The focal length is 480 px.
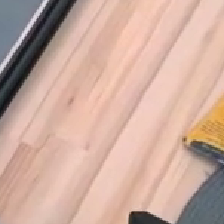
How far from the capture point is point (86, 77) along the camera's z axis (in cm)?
52.9

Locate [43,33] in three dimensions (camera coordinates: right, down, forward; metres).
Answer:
(-0.079, -0.090, 0.556)

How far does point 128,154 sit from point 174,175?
47mm

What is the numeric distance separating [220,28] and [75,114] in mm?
169

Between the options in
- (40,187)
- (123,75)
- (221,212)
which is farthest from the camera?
(123,75)

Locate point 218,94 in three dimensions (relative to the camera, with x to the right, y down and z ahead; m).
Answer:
(0.097, -0.016, 0.491)

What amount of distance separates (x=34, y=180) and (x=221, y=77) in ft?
0.68

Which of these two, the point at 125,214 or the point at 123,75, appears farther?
the point at 123,75

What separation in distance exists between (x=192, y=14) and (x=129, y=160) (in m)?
0.18

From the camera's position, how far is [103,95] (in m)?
0.52

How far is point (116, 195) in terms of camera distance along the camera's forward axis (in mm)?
458

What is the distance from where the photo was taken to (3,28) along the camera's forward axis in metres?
1.73

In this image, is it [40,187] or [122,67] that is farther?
[122,67]

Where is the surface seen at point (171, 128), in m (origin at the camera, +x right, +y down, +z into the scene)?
(0.054, 0.016, 0.483)

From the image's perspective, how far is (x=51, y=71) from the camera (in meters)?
0.54

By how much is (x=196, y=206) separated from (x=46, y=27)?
0.859 ft

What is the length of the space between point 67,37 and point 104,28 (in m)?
0.04

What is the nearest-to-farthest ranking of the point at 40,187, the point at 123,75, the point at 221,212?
1. the point at 221,212
2. the point at 40,187
3. the point at 123,75

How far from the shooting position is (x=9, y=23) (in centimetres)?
174.0

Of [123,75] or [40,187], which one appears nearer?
[40,187]

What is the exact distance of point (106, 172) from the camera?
471mm

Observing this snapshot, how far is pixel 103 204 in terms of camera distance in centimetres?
45.6

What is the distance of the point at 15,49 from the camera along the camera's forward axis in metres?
0.55
